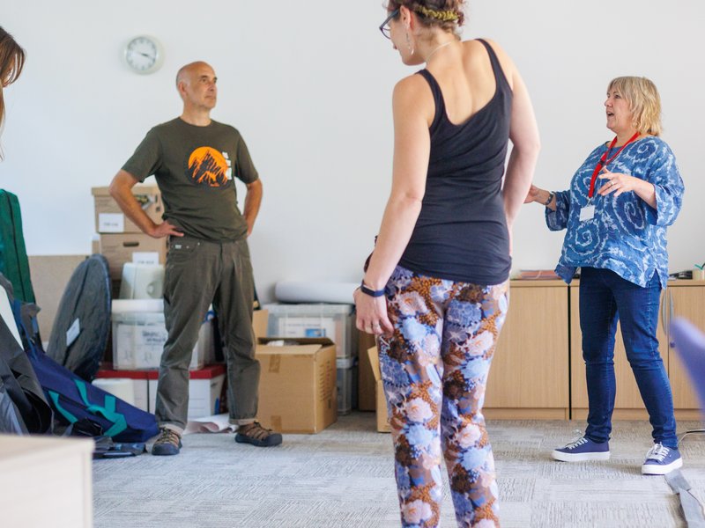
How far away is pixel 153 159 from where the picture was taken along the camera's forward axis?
144 inches

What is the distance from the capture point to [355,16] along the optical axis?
193 inches

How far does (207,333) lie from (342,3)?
1981mm

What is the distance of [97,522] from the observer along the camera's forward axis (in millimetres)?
2602

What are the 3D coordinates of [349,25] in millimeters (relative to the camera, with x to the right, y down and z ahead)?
(-17, -1329, 4906)

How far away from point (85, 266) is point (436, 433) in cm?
323

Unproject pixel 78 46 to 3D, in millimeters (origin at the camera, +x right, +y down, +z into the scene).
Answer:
(-1615, -1288, 5195)

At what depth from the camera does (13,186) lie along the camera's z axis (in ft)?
17.2

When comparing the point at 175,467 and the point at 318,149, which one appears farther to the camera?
the point at 318,149

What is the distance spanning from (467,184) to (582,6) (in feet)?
10.8

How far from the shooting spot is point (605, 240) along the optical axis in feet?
10.2

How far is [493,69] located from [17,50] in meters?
1.54

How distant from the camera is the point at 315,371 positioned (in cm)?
401

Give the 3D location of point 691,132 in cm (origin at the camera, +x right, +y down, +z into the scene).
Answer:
(176, -68, 456)

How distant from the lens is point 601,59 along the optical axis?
4648mm

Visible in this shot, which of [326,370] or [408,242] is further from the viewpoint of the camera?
[326,370]

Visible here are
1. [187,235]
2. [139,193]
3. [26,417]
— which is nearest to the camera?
[26,417]

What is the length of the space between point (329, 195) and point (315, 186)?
98 mm

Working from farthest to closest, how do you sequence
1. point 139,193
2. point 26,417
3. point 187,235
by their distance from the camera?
1. point 139,193
2. point 187,235
3. point 26,417

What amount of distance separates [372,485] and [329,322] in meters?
1.71

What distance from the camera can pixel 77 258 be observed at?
4.80 metres

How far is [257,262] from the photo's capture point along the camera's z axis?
5.06 meters
